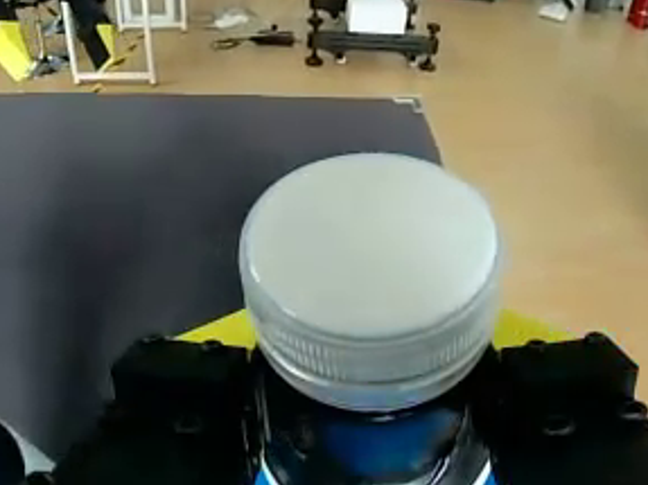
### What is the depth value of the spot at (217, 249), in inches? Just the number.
16.9

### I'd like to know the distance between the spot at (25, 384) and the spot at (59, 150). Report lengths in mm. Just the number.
306

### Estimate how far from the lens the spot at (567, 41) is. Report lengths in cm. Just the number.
270.6

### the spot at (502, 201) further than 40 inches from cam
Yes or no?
yes

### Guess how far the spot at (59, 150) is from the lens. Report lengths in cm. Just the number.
51.0

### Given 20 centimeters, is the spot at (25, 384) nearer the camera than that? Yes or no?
no

